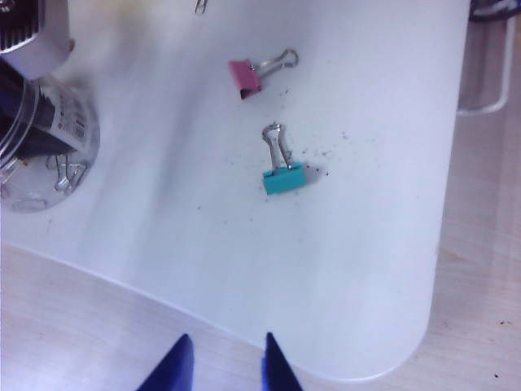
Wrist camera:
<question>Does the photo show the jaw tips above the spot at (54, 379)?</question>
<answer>Yes.</answer>
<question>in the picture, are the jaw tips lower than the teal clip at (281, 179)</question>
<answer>Yes.</answer>
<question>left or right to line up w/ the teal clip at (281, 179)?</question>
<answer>Confirmed: right.</answer>
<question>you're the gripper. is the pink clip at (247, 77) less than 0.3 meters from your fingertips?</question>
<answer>yes</answer>
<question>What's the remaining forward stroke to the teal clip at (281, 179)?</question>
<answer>The teal clip at (281, 179) is 13.7 centimeters ahead.</answer>
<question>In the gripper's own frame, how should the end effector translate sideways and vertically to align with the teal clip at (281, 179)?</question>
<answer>Move 1.6 centimeters to the right and 3.0 centimeters down.</answer>
